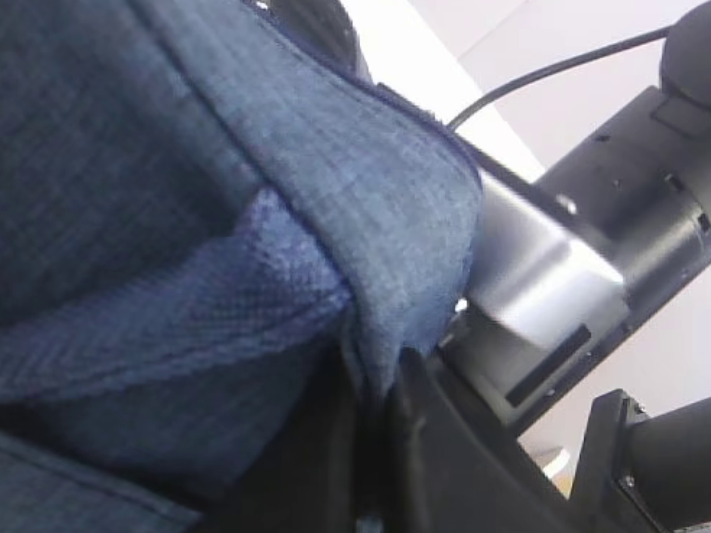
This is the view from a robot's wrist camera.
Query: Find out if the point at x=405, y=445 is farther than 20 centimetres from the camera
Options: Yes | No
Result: No
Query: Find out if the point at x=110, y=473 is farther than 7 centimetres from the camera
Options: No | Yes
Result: Yes
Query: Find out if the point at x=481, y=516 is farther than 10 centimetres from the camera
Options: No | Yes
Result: No
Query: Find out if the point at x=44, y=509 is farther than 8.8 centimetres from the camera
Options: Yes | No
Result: Yes
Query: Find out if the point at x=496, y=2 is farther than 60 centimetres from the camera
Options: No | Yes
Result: Yes
